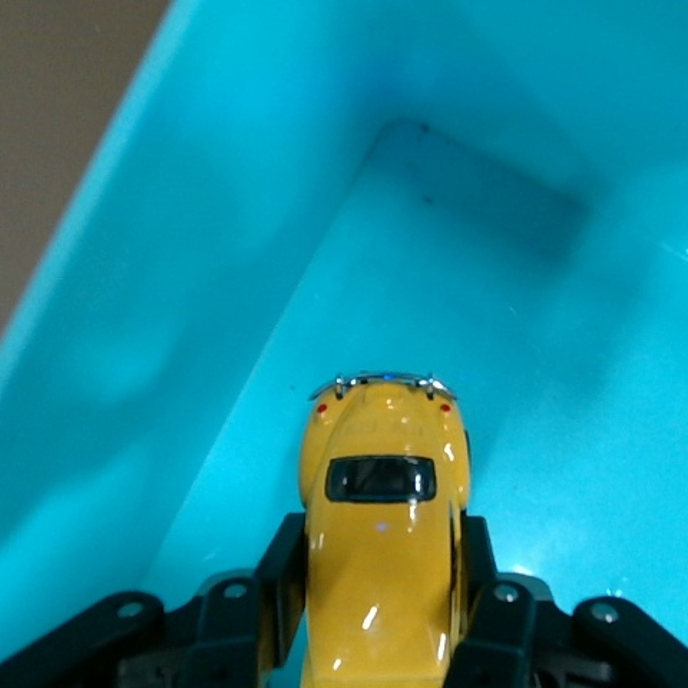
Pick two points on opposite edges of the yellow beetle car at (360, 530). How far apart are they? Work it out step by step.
True size ~ 3.8 cm
Edge pixels: (306, 530), (460, 530)
Size in the image = 460 - 306 = 154 px
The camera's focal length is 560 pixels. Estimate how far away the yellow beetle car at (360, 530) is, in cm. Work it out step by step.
Depth = focal length * true size / size in the image = 560 * 3.8 / 154 = 13.8 cm
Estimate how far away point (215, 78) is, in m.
0.111
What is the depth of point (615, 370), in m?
0.189
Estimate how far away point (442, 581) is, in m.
0.127
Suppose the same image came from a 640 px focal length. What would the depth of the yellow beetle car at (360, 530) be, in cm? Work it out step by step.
Depth = focal length * true size / size in the image = 640 * 3.8 / 154 = 15.8 cm
